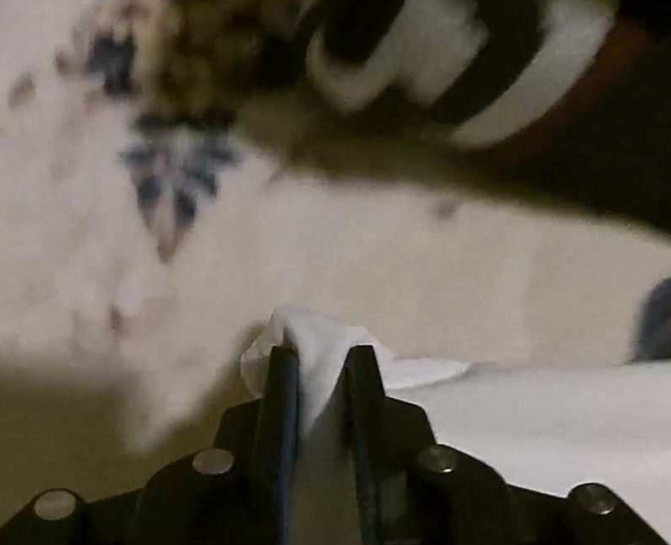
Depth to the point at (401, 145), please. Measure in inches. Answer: 6.3
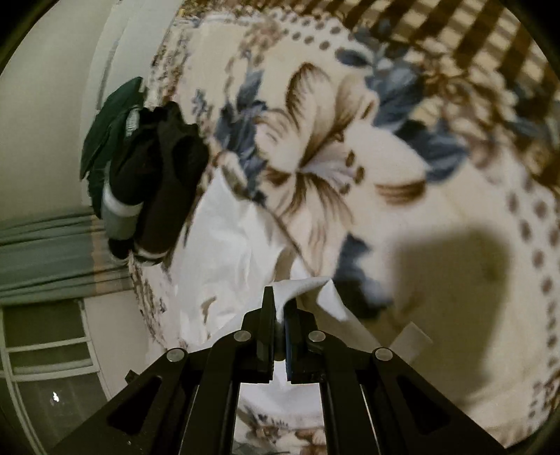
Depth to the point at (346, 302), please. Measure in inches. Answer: 5.9
